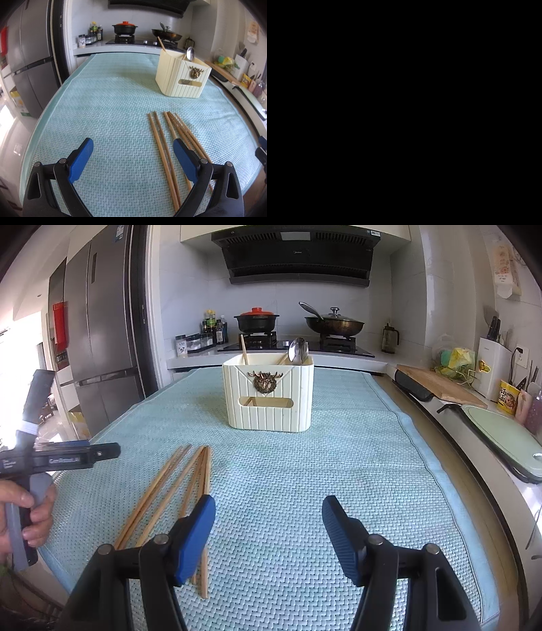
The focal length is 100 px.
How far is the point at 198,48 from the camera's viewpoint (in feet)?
2.798

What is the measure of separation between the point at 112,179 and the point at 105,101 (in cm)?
19.5

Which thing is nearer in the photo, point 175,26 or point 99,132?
point 99,132

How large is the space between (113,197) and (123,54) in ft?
2.373

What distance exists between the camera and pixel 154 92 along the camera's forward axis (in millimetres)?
321

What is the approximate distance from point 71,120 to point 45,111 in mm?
115

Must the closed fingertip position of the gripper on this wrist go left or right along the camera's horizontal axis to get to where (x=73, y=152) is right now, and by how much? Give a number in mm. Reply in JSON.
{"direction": "left", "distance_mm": 54}

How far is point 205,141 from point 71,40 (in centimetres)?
92.2

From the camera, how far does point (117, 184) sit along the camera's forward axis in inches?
5.15

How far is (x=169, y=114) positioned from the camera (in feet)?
0.808

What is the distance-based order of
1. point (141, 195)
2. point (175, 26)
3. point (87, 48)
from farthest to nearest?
point (175, 26)
point (87, 48)
point (141, 195)

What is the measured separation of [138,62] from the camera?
0.523m

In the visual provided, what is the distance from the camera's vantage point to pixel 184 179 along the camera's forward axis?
5.33 inches

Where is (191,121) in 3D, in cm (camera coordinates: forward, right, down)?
(24.1, 15.6, 2.7)

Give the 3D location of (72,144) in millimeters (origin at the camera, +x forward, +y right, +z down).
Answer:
(173, -121, 67)

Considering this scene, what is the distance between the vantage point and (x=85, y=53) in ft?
2.095

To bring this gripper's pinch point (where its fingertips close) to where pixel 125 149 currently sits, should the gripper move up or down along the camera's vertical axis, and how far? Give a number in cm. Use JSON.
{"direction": "down", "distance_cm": 3.7}

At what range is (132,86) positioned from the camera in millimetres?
337

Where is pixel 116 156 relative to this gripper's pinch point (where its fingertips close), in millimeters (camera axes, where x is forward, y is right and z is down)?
(38, -29, 46)

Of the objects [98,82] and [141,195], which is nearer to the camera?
[141,195]

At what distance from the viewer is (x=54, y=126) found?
0.195 meters

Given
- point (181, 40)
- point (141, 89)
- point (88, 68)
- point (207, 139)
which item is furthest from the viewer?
point (181, 40)

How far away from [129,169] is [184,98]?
27.5cm

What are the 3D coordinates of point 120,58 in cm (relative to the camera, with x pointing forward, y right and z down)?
(55.9, -7.2, -31.0)

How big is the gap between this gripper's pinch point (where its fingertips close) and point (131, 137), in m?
0.071

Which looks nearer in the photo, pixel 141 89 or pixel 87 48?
pixel 141 89

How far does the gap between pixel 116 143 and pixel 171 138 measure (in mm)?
111
